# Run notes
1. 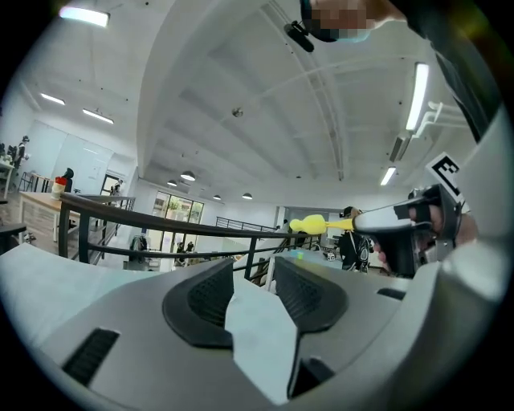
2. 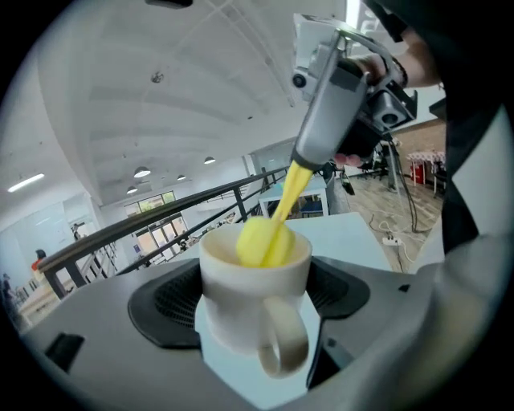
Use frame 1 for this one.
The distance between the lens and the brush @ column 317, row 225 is 0.17 metres.
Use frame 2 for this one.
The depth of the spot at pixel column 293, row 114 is 4.16 metres.
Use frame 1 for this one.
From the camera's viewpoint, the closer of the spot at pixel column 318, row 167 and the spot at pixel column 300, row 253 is the spot at pixel column 300, row 253.
